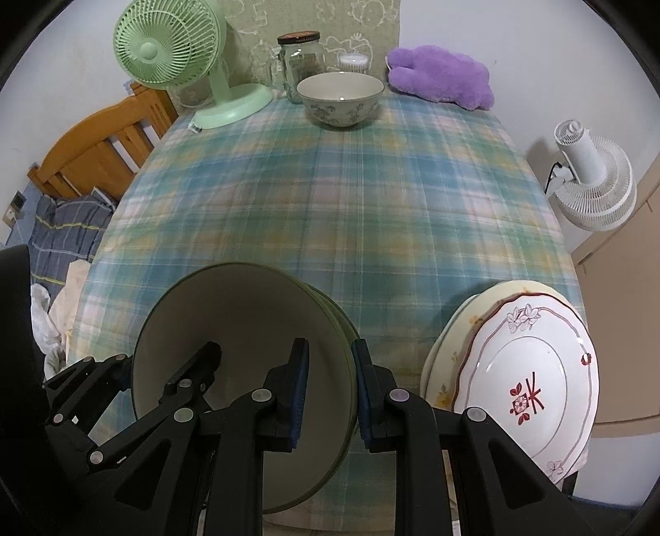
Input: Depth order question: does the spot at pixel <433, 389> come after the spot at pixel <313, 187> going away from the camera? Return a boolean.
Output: False
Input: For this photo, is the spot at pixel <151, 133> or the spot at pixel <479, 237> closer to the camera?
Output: spot at pixel <479, 237>
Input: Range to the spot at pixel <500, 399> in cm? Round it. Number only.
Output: 15
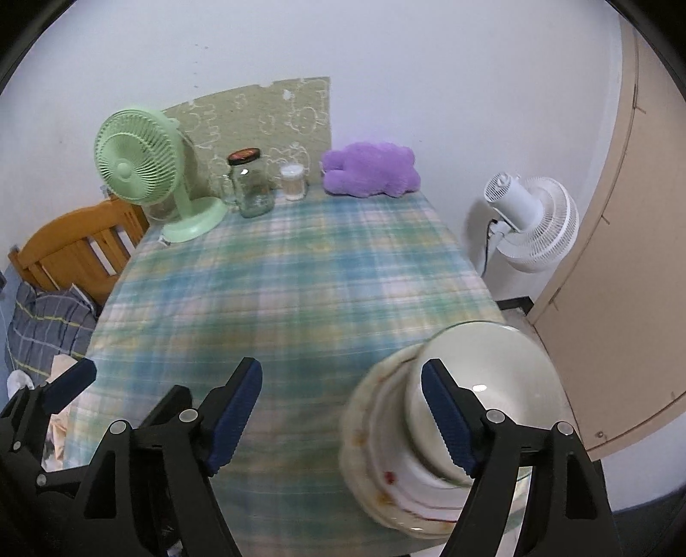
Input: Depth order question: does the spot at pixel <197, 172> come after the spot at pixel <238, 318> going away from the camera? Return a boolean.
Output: True
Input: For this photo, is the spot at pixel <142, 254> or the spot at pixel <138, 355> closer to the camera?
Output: spot at pixel <138, 355>
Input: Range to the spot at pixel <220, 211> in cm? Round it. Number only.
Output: 54
